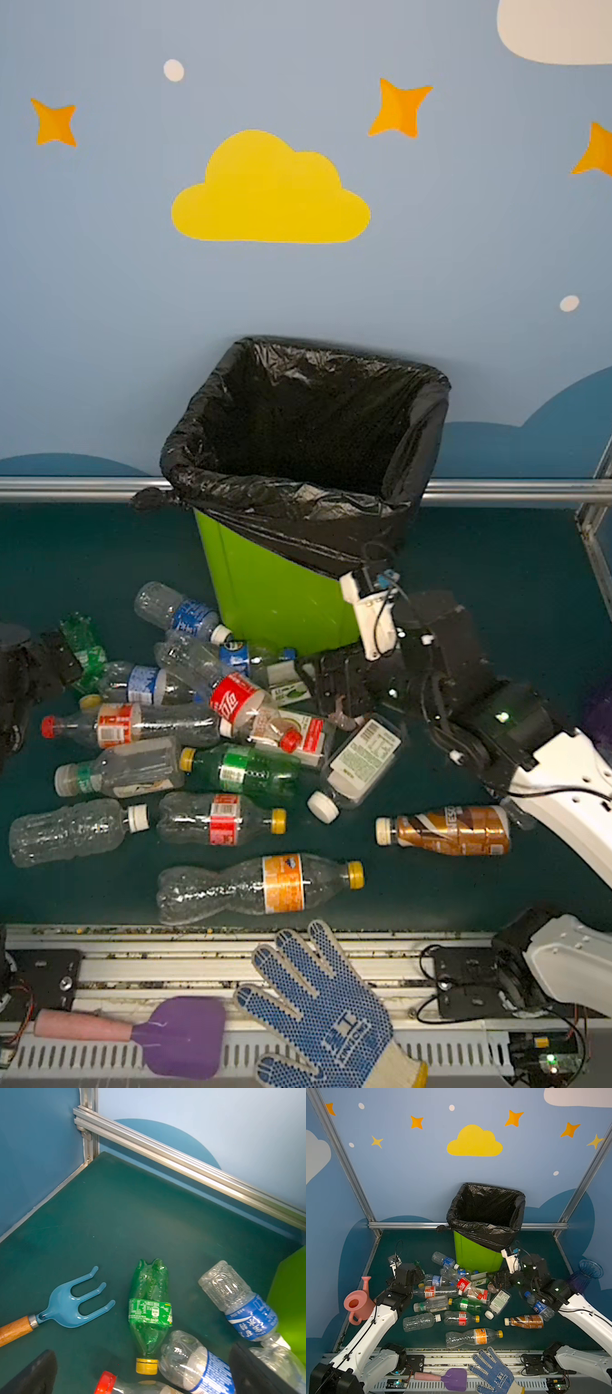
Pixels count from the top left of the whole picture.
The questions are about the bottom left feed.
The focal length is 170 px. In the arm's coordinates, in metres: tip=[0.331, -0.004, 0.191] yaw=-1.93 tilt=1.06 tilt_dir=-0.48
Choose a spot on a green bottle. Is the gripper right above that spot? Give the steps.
Green bottle: at (149, 1300)
Where the gripper would land: (110, 1369)
Offset right in the picture ≈ 0.046 m
Offset up in the picture ≈ 0.081 m
Picture right, in the arm's axes = (cos(yaw), sin(yaw)) = (cos(-1.93), sin(-1.93)) = (-0.352, -0.936)
Picture up, in the arm's axes = (-sin(yaw), cos(yaw)) = (0.936, -0.352)
Move = offset right * picture right + offset up * picture up = 0.046 * (-0.352, -0.936) + 0.081 * (0.936, -0.352) = (0.060, -0.072) m
Goal = tip + move = (0.331, -0.004) + (0.060, -0.072) = (0.391, -0.076) m
Length of the move = sqrt(0.060^2 + (-0.072)^2) = 0.094 m
Lined up (within 0.02 m)? 0.094 >= 0.02, so no
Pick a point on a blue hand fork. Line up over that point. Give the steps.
Blue hand fork: at (71, 1308)
Where the gripper would land: (110, 1369)
Offset right in the picture ≈ -0.068 m
Offset up in the picture ≈ 0.074 m
Picture right, in the arm's axes = (cos(yaw), sin(yaw)) = (cos(-1.93), sin(-1.93)) = (-0.352, -0.936)
Picture up, in the arm's axes = (-sin(yaw), cos(yaw)) = (0.936, -0.352)
Move = offset right * picture right + offset up * picture up = -0.068 * (-0.352, -0.936) + 0.074 * (0.936, -0.352) = (0.093, 0.038) m
Goal = tip + move = (0.331, -0.004) + (0.093, 0.038) = (0.424, 0.034) m
Length of the move = sqrt(0.093^2 + 0.038^2) = 0.100 m
Lined up to begin with (within 0.02 m)? 0.100 >= 0.02, so no
